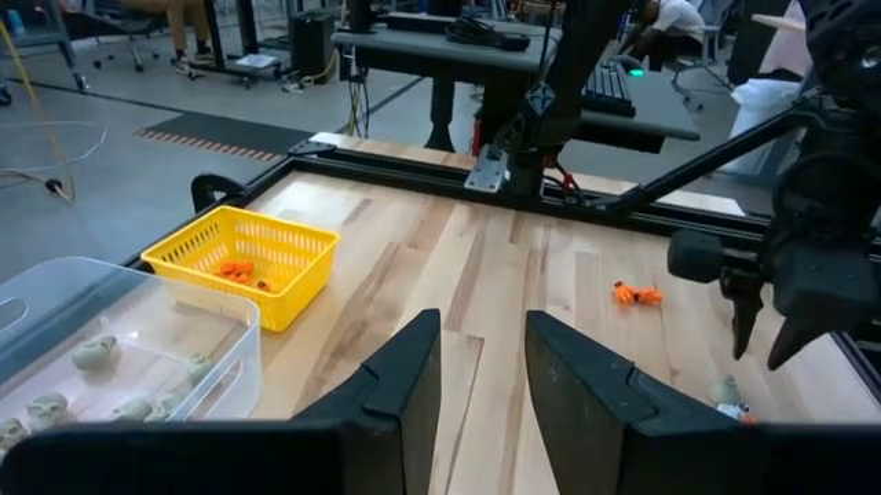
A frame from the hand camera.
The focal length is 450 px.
[request] what's the side-to-side gap from the fingers to the yellow bin at [289, 248]
[reply] 18.0 cm left
[request] Looking at this photo, what's the depth of the yellow bin at [289, 248]?
[reply] 48.4 cm
